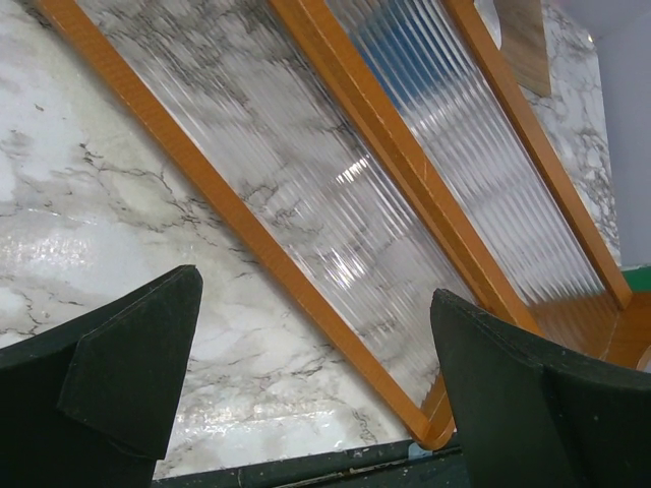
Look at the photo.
Of the surface at (417, 355) and the surface at (48, 162), the one nearer the lens is the surface at (48, 162).
The additional distance from the camera to the surface at (629, 36), beyond the surface at (368, 412), is 17.0 inches.
Of the two, the surface at (395, 113) and the surface at (614, 204), the farther is the surface at (614, 204).
The surface at (417, 355) and the surface at (395, 113) are 10.7 inches apart.
The real-world distance between the surface at (607, 165) and the surface at (368, 412) is approximately 28.0 inches.
The image puts the surface at (607, 165) at a depth of 30.0 inches.
